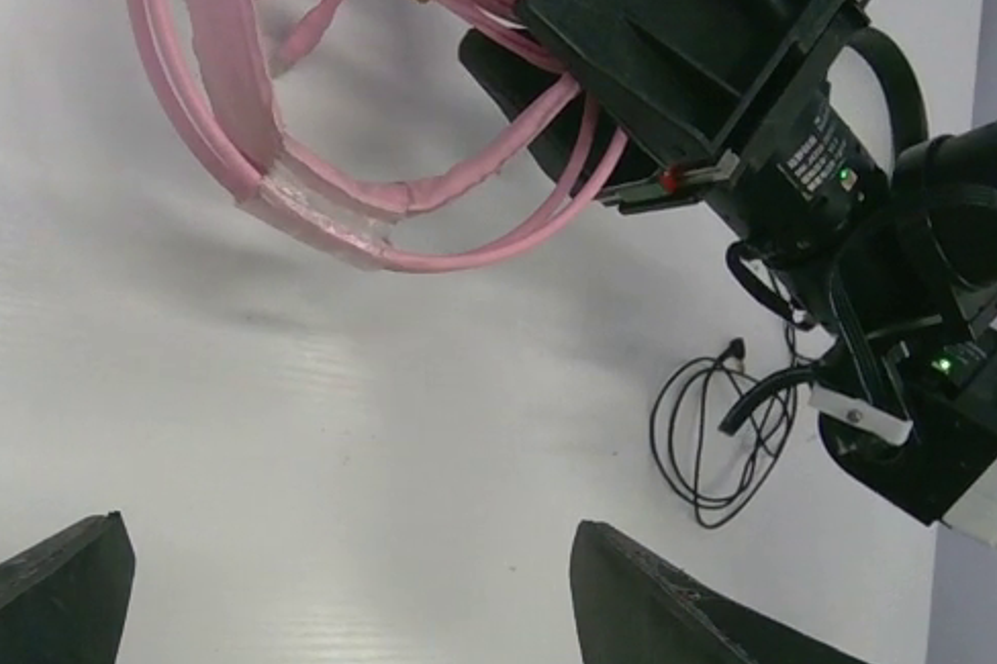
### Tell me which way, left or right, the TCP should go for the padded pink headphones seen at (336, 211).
left

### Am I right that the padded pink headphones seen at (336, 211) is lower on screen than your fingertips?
no

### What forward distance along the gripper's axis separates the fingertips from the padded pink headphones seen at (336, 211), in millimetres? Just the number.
150

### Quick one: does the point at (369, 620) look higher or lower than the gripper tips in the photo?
lower

